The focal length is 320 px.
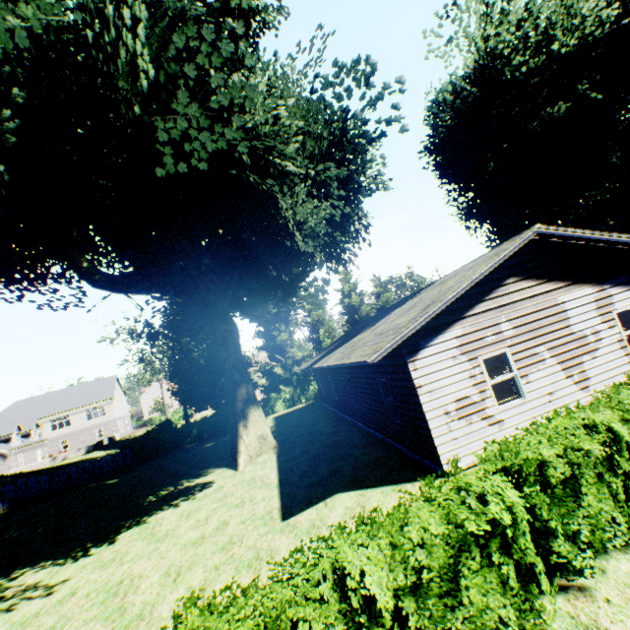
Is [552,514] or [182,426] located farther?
[182,426]

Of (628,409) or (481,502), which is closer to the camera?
(481,502)

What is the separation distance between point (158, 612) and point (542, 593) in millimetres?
7084

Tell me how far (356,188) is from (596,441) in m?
16.9

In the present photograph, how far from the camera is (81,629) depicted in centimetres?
672

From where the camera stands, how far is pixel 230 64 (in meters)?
8.84

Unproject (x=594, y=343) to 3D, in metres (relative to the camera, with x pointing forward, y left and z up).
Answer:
(9.74, -8.63, -0.87)

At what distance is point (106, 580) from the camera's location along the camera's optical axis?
27.9 ft

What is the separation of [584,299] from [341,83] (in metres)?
12.6

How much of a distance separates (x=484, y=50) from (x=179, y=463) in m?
31.1

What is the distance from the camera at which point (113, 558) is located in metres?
9.70

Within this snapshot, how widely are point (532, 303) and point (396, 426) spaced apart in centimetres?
591

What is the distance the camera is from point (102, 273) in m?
16.3

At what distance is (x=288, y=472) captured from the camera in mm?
12570

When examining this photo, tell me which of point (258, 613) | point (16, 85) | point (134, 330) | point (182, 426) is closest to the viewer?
point (258, 613)

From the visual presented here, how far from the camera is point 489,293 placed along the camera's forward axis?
376 inches

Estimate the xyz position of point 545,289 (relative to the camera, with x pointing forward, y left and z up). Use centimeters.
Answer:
(984, -721, 78)

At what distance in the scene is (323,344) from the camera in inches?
1420

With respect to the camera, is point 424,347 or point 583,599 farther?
point 424,347

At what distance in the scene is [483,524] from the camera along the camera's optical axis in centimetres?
365

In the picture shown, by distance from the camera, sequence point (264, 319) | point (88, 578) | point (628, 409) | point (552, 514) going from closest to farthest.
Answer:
point (552, 514) < point (628, 409) < point (88, 578) < point (264, 319)

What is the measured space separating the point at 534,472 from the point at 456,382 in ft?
14.7

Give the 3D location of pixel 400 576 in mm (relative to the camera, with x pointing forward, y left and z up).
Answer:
(3424, -926, -2841)
